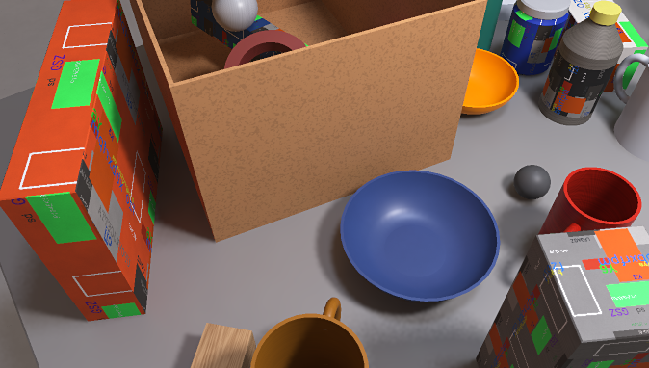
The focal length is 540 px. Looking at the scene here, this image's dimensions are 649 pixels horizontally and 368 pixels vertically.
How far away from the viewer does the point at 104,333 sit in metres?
0.533

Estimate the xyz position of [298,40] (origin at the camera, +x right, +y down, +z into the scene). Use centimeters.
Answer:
(-3.0, -16.7, 63.2)

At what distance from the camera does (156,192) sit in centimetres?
64.2

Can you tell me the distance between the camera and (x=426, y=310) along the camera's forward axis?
0.543 metres

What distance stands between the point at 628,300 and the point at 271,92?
311mm

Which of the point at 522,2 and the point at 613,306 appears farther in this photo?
the point at 522,2

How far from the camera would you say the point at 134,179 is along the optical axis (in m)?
0.553

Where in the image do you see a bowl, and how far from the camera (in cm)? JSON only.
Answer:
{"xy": [420, 236], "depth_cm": 59.5}

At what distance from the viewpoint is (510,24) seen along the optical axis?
2.427 feet

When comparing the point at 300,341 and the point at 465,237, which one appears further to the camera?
the point at 465,237

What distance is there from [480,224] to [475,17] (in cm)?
21.2

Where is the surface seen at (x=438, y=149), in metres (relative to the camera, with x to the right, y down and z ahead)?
(0.136, -0.041, 0.647)

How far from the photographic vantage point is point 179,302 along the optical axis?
553 mm

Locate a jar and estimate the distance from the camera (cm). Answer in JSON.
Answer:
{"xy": [535, 28], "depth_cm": 70.9}

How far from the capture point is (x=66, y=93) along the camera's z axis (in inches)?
18.32

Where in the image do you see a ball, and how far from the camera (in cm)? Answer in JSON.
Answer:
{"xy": [235, 10], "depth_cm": 64.7}

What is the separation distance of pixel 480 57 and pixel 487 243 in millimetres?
315

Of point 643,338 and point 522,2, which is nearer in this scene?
point 643,338

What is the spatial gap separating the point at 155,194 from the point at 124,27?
0.189m

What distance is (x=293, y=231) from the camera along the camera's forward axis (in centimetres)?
60.6
